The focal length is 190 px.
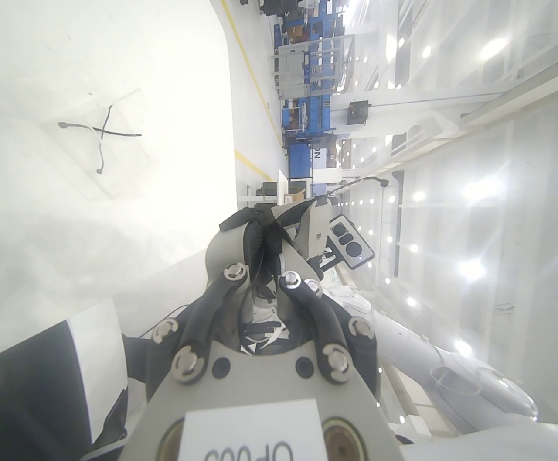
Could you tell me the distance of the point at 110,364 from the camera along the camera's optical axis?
1.815ft

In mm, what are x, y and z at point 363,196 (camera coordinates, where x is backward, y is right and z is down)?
(-6320, 3089, -1053)

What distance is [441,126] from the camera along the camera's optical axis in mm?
4343

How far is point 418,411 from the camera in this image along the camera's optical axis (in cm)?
378.7

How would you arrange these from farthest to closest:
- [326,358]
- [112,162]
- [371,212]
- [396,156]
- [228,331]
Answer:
[371,212] > [396,156] > [112,162] > [228,331] > [326,358]

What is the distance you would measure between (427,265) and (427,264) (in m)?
0.02

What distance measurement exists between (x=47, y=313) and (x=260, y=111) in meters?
3.99

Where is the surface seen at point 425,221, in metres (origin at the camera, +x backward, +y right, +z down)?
(-4.661, 3.771, -0.180)

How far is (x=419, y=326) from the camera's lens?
4511mm

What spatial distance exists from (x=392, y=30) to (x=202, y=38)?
6.87m

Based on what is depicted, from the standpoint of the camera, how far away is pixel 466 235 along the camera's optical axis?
383.2cm

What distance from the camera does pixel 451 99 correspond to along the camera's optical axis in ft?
13.56

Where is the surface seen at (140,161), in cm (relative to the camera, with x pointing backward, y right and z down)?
(-28.0, -18.4, -9.7)

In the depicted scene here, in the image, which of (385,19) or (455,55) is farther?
(385,19)

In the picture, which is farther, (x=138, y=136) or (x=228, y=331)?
(x=138, y=136)

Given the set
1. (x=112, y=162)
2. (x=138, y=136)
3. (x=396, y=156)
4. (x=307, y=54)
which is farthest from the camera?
(x=396, y=156)

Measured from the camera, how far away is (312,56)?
4.51 meters

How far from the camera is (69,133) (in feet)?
0.64

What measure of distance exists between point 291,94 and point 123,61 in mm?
5712

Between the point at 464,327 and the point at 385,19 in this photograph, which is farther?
the point at 385,19

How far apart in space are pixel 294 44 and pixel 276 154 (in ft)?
7.66

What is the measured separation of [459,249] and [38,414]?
557.4 centimetres

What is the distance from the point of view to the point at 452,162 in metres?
4.26
